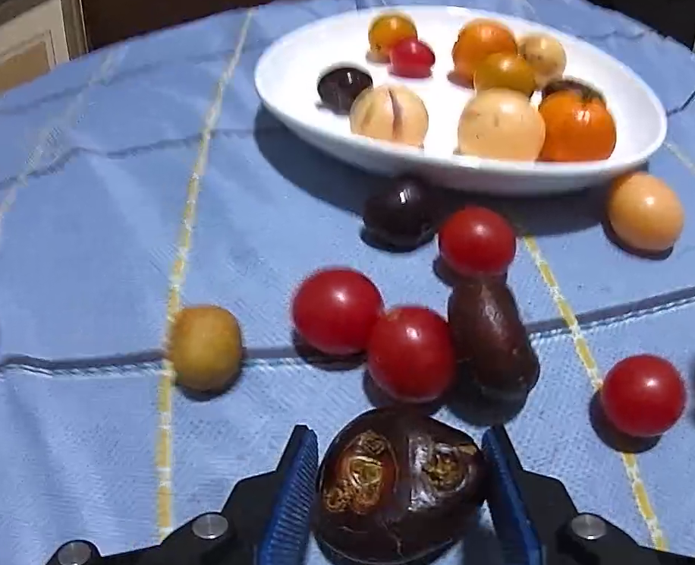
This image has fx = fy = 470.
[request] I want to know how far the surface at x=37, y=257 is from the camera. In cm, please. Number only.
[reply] 22
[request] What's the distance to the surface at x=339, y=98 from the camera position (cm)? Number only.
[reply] 26
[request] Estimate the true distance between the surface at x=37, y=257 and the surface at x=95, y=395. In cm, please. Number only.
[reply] 11
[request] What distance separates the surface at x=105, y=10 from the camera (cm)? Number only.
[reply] 94
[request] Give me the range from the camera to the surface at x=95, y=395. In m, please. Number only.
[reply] 0.16
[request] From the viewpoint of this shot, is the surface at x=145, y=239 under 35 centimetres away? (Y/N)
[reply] Y
